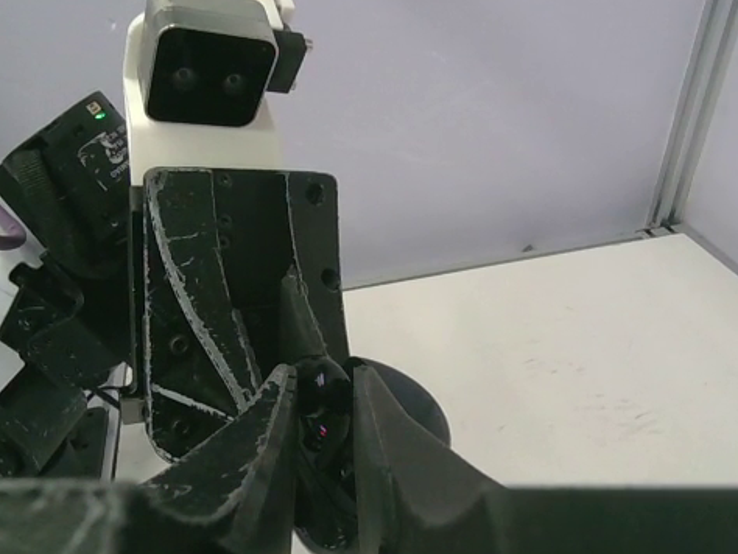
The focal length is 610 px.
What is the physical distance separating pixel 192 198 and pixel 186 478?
0.446ft

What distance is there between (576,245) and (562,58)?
0.27 metres

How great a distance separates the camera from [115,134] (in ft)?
0.88

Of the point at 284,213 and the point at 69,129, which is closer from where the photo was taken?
the point at 284,213

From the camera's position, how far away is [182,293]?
0.19 m

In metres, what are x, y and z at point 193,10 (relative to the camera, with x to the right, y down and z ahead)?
(-0.056, -0.085, 0.194)

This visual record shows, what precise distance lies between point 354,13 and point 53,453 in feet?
1.65

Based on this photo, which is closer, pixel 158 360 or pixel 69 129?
pixel 158 360

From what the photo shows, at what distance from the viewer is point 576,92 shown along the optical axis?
2.446 feet

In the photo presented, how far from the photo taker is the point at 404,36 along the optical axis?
66.1 cm

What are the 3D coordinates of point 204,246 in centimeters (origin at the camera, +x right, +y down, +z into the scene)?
(-5.4, -1.0, 19.6)

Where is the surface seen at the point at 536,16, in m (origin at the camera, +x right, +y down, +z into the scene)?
(0.181, -0.283, 0.682)

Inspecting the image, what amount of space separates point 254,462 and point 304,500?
7.4cm

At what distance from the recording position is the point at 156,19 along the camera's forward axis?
0.626 feet

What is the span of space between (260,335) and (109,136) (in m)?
0.12

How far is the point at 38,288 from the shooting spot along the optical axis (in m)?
0.30

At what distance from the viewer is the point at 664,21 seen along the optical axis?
0.72 meters

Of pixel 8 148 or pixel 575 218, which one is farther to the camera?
pixel 575 218

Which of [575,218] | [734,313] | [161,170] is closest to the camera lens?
[161,170]

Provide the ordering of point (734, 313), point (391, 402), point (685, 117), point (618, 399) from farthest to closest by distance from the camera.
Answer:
point (685, 117) → point (734, 313) → point (618, 399) → point (391, 402)

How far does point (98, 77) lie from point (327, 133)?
0.25 metres

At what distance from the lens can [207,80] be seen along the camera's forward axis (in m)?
0.21

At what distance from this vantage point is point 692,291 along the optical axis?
702mm
